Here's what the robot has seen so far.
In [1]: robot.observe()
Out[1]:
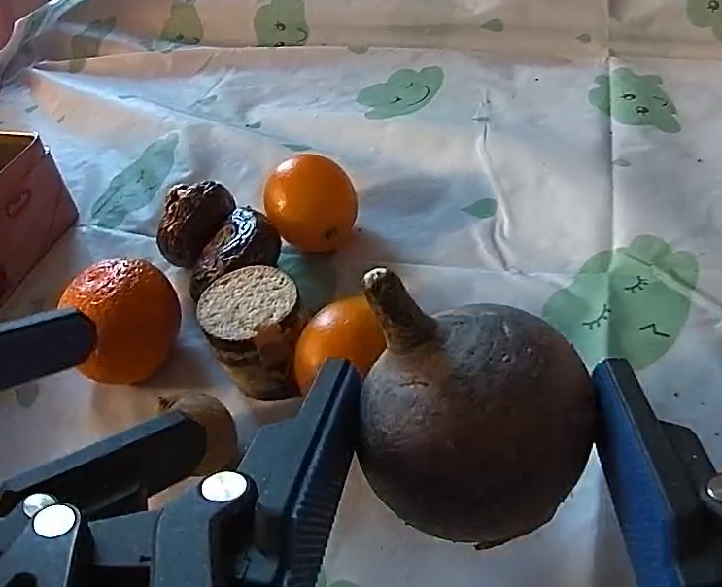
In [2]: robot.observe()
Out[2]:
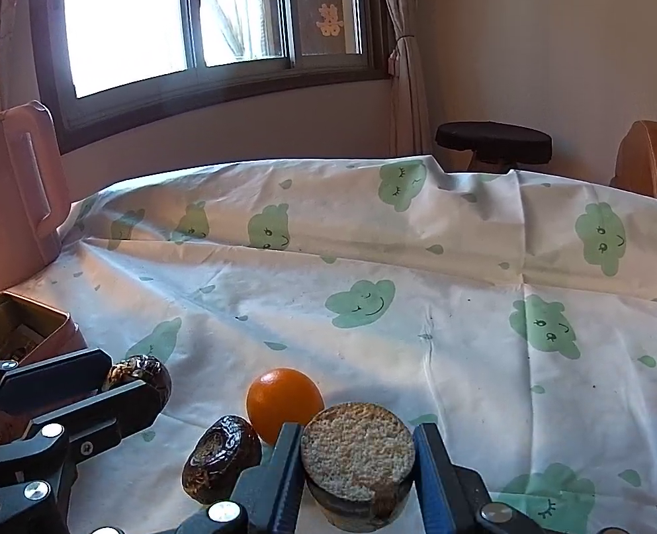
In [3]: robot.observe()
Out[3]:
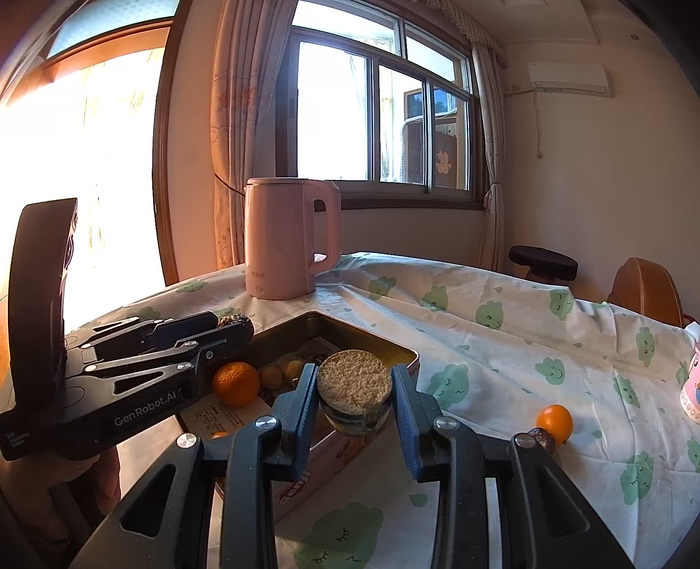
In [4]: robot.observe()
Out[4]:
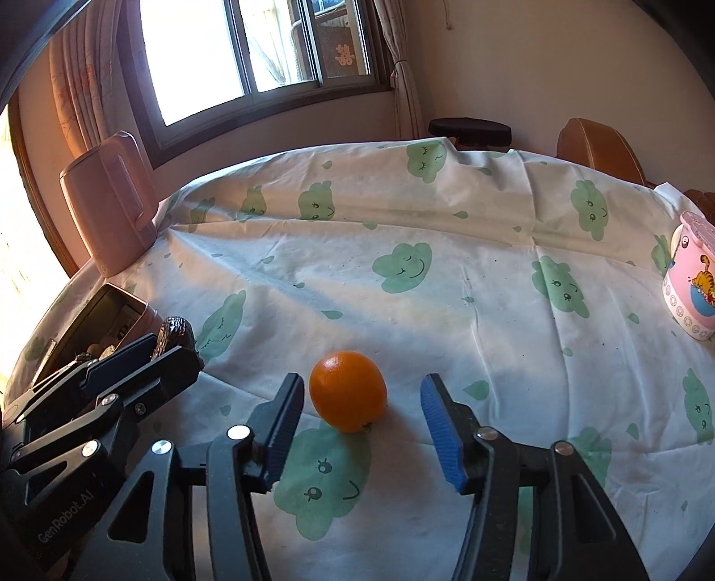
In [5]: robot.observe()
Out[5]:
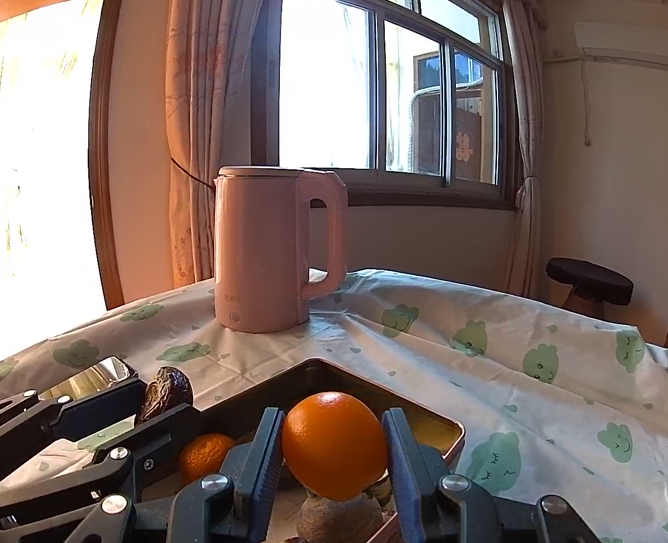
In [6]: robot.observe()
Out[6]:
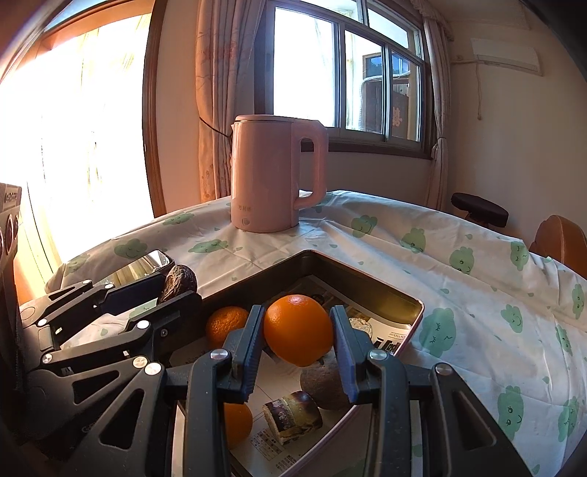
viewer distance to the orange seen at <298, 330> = 10.1 cm
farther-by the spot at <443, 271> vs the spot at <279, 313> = 17.8 cm
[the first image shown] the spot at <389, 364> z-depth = 10.8 cm
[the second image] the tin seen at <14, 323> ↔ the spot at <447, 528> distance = 38.0 cm
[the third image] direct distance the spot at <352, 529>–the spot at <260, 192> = 45.6 cm
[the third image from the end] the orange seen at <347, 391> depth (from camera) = 11.3 cm
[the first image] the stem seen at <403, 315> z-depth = 10.3 cm
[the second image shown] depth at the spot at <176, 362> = 23.4 cm
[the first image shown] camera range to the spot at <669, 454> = 8.3 cm
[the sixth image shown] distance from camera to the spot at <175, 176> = 89.3 cm
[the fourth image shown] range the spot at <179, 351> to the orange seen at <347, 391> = 7.7 cm
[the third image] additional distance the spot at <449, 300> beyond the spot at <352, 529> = 28.0 cm
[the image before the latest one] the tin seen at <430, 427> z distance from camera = 22.2 cm
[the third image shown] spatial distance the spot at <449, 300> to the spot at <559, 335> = 18.5 cm
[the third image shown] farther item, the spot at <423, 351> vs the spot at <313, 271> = The spot at <313, 271>
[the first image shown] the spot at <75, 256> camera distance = 26.0 cm
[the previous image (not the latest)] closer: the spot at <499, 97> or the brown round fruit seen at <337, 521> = The brown round fruit seen at <337, 521>
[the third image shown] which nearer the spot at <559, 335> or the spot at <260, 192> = The spot at <559, 335>
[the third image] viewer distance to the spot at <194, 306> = 42.2 cm
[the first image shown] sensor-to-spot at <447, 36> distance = 33.9 cm
